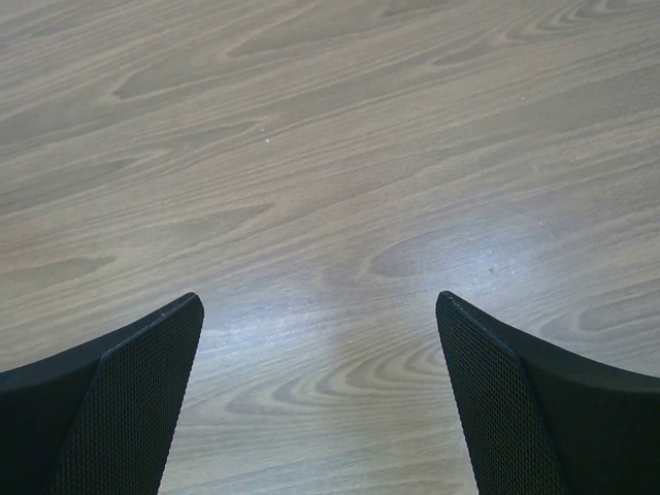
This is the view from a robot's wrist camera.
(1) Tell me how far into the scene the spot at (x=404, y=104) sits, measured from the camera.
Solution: ~305 mm
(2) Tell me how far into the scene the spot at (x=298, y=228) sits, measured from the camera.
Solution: ~297 mm
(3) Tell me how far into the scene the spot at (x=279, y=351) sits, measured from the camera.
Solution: ~280 mm
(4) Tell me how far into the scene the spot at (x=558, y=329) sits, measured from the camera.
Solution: ~252 mm
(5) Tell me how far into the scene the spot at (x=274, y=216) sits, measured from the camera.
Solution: ~303 mm
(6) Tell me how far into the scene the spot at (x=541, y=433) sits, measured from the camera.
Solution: ~75 mm
